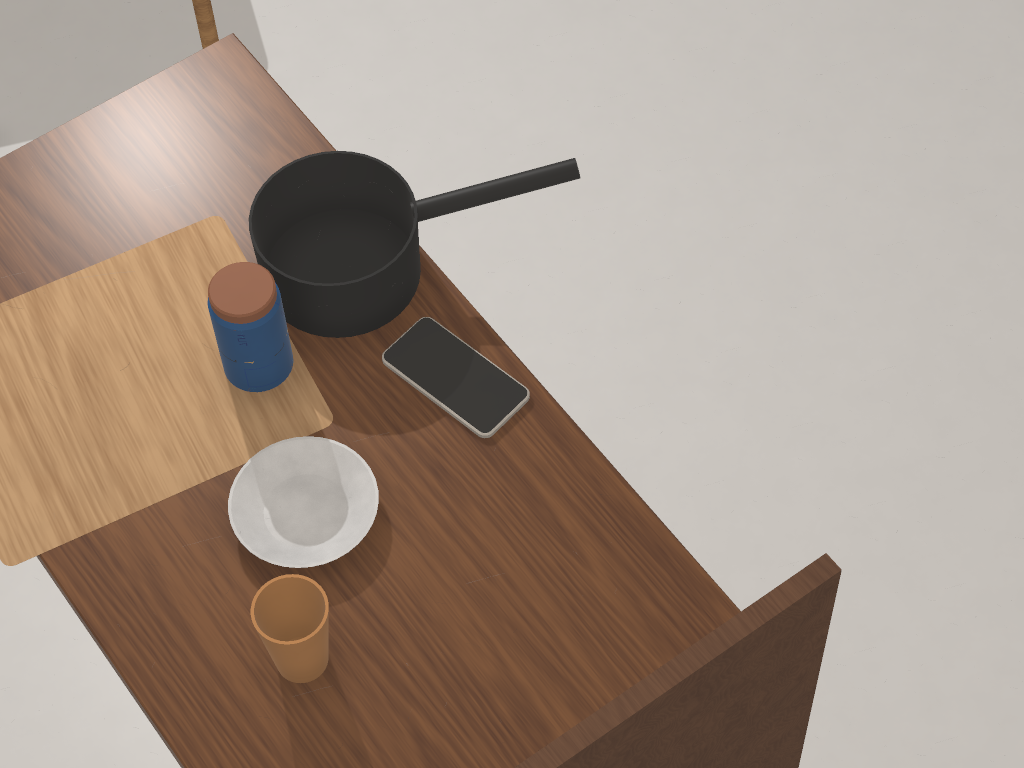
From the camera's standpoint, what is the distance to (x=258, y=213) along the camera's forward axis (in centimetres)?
219.7

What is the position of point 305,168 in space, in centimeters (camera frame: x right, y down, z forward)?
(-21.3, -22.2, 222.2)

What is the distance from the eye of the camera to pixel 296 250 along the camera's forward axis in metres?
2.261

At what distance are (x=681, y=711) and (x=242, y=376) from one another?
601 millimetres

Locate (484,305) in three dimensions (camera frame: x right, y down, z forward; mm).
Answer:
(-42, -119, 3267)

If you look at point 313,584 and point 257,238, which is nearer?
point 313,584

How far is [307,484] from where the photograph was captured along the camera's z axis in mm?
2108

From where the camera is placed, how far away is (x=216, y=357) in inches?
86.44

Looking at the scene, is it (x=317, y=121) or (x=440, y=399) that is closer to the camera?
(x=440, y=399)

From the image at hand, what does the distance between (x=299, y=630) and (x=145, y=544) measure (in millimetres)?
186

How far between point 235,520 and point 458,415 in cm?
24.5

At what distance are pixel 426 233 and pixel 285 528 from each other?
1.318 metres

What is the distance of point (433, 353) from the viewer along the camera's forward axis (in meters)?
2.182

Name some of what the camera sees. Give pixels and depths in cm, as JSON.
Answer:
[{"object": "jar", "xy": [250, 327], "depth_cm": 207.1}, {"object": "phone", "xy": [456, 377], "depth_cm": 216.5}]

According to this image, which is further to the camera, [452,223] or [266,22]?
[266,22]

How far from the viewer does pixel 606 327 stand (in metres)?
3.239

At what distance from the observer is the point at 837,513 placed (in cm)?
305.7

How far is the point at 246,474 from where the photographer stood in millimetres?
2097
